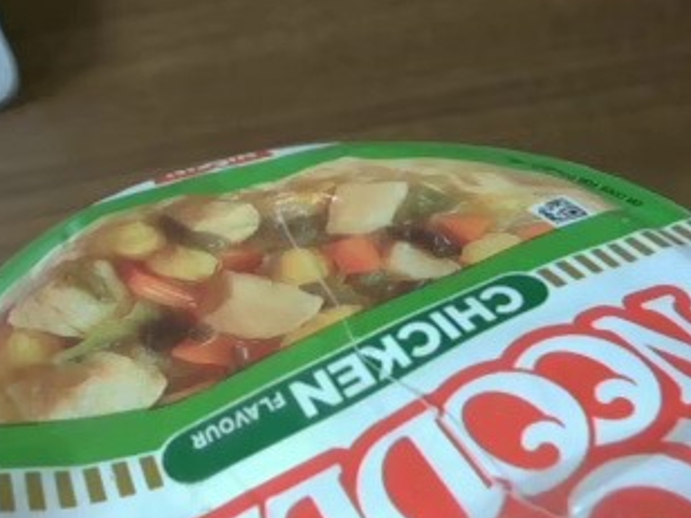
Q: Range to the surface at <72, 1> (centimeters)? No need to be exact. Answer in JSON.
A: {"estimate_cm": 34}
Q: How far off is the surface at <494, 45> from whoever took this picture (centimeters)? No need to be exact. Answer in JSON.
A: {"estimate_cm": 32}
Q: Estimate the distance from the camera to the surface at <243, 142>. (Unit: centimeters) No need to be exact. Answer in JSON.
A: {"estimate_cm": 29}
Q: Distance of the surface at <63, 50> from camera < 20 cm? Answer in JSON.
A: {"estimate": false}
